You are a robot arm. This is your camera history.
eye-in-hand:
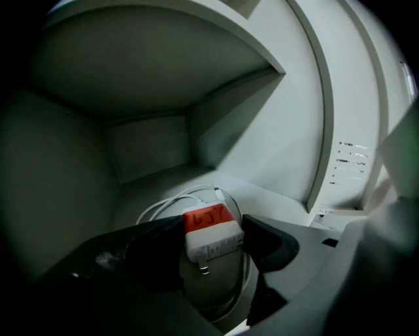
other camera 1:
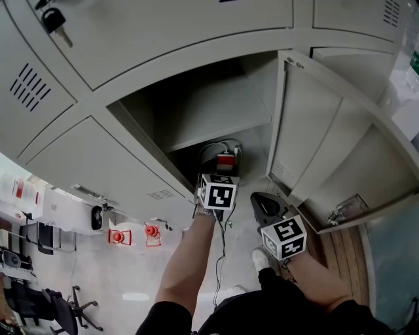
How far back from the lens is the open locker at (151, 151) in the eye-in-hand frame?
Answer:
Its depth is about 32.0 centimeters.
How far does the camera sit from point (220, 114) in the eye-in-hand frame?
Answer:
Depth: 21.6 centimeters.
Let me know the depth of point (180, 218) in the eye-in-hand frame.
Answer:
8.2 centimeters.
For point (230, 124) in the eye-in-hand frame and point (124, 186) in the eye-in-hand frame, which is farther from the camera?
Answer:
Point (124, 186) in the eye-in-hand frame is the farther one.
